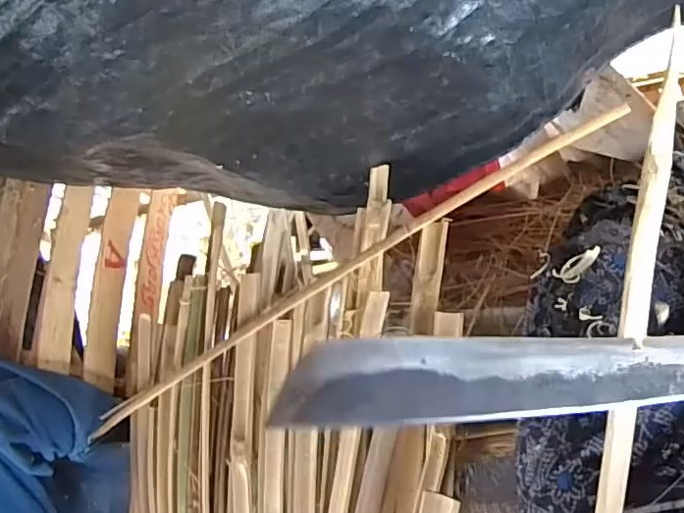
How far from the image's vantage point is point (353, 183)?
0.803m

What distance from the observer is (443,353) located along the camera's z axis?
0.290 metres

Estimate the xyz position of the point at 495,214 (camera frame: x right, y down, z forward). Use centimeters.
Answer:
(30.5, -8.3, 117.0)

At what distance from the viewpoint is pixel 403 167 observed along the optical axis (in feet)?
2.615

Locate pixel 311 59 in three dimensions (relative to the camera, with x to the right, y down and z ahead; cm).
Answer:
(-3.7, -18.3, 56.0)

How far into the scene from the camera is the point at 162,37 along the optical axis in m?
0.524

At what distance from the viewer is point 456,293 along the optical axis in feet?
3.904

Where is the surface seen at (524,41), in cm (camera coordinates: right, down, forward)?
(18.4, -22.7, 58.6)

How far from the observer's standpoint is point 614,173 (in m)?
1.062

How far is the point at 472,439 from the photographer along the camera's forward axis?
2.130 feet

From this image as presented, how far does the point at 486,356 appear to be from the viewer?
0.288 meters

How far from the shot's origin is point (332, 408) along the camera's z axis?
289 mm
